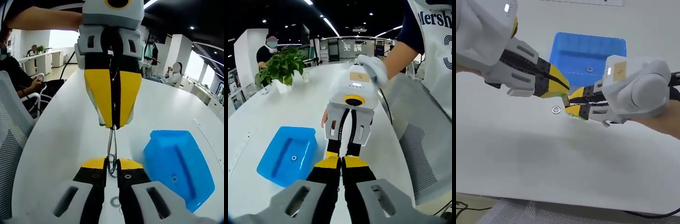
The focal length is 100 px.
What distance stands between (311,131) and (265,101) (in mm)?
593

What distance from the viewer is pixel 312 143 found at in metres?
0.236

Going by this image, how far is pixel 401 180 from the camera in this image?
15.4cm

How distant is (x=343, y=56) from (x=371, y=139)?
638.2 centimetres

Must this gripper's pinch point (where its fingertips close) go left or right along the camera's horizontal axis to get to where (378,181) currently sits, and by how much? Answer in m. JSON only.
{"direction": "right", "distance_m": 0.023}

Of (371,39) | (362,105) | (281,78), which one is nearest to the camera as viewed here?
(362,105)

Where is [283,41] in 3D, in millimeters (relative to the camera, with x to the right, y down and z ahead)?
(-3106, -3816, 3648)

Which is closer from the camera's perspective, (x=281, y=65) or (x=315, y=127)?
(x=315, y=127)

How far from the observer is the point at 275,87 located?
32.13 inches

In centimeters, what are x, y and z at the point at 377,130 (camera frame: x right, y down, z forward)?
(12.0, 5.9, 29.9)

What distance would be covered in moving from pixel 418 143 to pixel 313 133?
0.308m

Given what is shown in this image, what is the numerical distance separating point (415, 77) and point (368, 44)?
475.4cm

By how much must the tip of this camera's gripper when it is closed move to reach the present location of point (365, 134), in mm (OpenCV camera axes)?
(39, -21, 48)

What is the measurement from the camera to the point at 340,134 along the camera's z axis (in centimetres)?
16.8

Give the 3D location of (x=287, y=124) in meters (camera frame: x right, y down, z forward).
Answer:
(-0.212, 0.049, 0.352)

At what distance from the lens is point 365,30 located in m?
3.986

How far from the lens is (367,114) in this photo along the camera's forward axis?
0.559 ft

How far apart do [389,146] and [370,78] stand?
0.212m

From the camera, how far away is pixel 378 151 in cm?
23.4

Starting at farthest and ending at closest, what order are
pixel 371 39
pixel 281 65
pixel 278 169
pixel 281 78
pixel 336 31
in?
pixel 371 39
pixel 336 31
pixel 281 78
pixel 281 65
pixel 278 169

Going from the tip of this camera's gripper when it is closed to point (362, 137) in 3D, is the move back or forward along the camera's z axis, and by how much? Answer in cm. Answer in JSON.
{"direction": "forward", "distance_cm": 4.7}

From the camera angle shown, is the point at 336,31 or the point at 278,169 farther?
the point at 336,31

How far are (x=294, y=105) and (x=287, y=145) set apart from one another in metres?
0.265

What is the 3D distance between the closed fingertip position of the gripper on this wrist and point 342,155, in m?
0.134

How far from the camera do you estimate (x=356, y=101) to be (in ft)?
0.408

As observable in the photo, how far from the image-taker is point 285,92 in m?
0.650

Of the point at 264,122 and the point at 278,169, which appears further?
the point at 264,122
